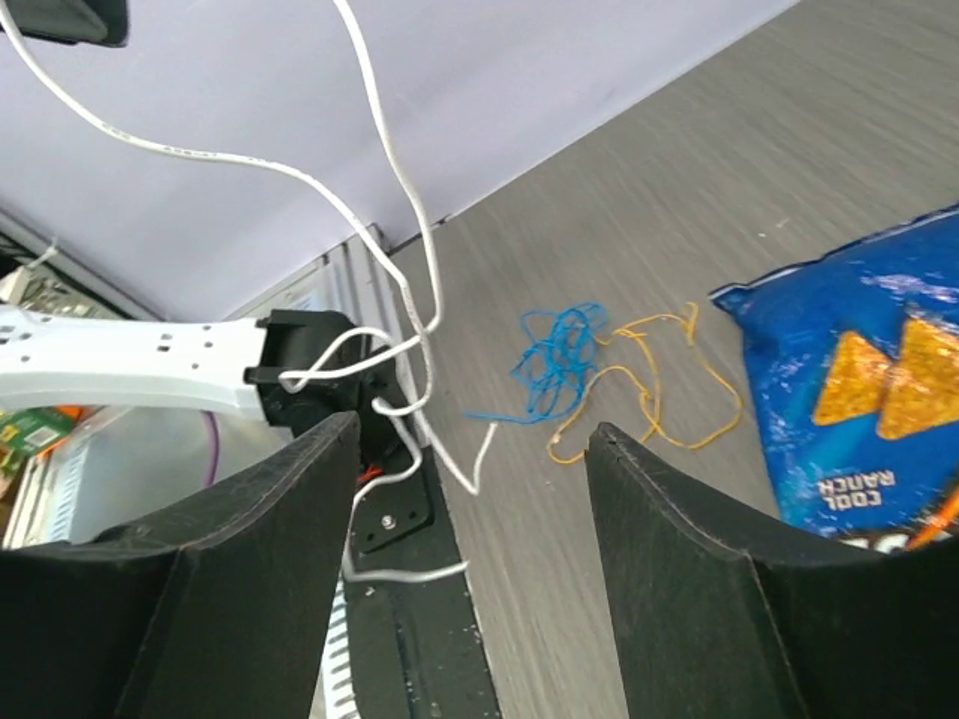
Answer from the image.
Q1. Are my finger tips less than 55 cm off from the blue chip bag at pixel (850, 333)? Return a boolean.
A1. true

